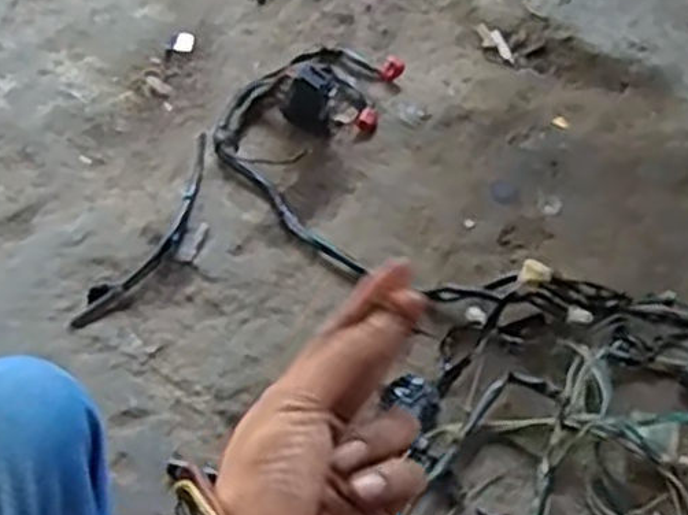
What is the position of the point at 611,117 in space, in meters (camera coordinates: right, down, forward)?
(0.326, -0.171, 1.114)

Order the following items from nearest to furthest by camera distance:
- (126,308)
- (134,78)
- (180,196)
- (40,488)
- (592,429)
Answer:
(40,488)
(592,429)
(126,308)
(180,196)
(134,78)

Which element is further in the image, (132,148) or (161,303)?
(132,148)

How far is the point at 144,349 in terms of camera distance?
0.926m

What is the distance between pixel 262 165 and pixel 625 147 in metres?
0.428

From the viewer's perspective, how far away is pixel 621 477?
832 mm

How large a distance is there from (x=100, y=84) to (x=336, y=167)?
0.328 m

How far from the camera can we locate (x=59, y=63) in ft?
3.836

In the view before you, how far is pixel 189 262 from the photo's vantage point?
3.250 ft

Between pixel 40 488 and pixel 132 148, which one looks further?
pixel 132 148

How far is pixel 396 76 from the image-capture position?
115.2 cm

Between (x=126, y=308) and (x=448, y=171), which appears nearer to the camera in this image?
(x=126, y=308)

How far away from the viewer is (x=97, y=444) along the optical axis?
1.710 ft

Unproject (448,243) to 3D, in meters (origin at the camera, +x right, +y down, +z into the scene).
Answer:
(0.116, -0.016, 1.013)

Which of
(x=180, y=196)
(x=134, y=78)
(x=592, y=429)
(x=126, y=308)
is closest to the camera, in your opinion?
(x=592, y=429)

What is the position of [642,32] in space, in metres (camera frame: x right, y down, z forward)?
(0.384, -0.290, 1.175)

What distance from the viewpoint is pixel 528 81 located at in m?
1.170

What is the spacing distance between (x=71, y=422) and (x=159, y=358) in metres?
0.424

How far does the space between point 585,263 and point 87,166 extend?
57.7 cm

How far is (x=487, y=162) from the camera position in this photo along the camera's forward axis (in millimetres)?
1075

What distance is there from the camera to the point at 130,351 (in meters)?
0.925

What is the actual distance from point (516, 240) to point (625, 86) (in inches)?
10.93

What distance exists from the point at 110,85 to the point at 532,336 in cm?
60.9
